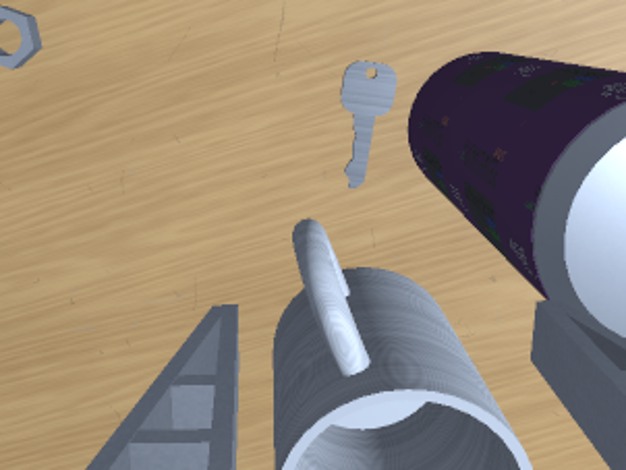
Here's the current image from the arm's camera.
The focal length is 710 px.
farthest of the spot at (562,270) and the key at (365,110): key at (365,110)
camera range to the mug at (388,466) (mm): 271
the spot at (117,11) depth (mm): 244
